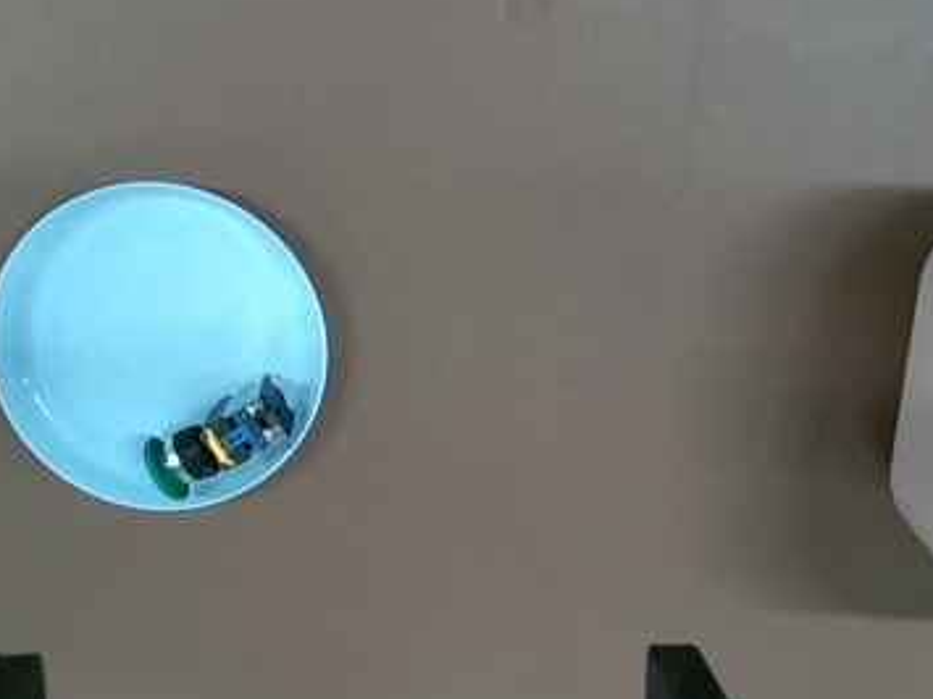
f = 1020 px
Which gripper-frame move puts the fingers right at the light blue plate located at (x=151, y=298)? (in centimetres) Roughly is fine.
left by 14, up by 2, forward by 41

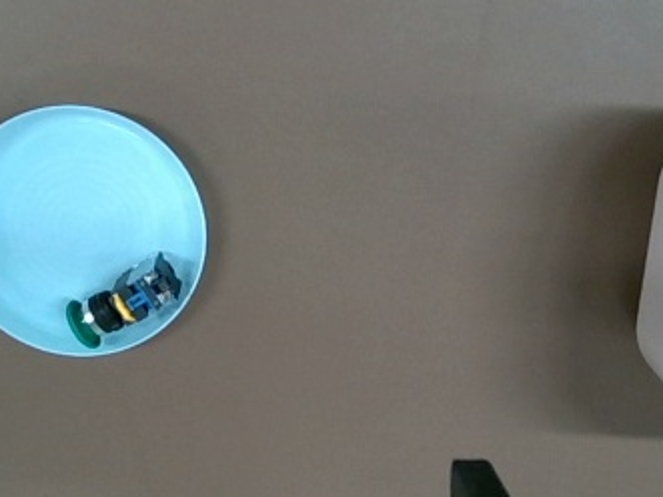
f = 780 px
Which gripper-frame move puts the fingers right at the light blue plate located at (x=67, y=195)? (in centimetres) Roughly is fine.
left by 14, up by 2, forward by 41

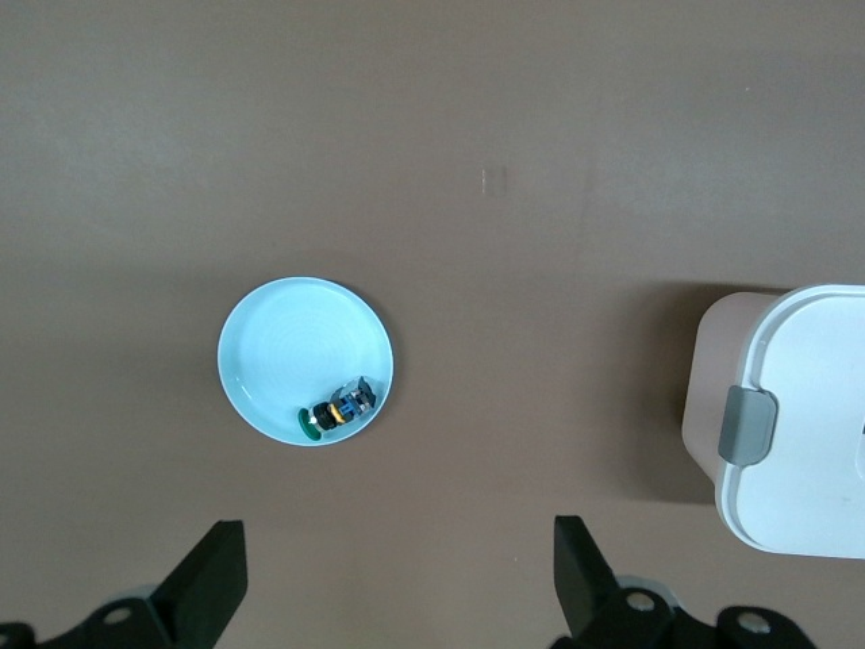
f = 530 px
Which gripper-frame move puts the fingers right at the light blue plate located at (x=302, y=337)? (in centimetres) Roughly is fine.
left by 14, up by 2, forward by 41

